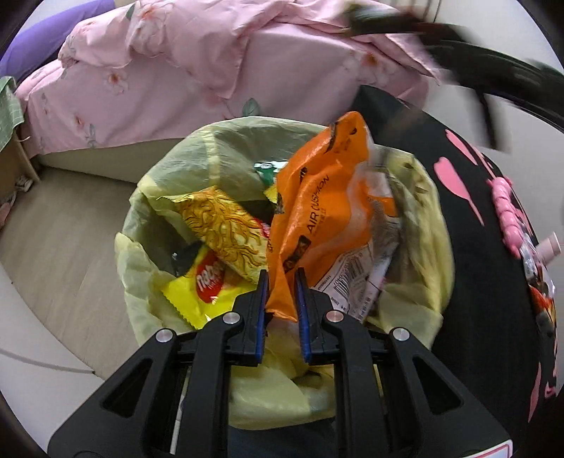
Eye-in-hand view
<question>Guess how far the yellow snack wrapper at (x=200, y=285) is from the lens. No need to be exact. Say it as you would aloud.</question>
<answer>twelve centimetres</answer>
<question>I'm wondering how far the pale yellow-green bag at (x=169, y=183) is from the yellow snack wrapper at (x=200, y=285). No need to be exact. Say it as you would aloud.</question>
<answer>seven centimetres</answer>
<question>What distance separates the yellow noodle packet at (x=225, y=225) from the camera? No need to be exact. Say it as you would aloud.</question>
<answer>thirteen centimetres</answer>
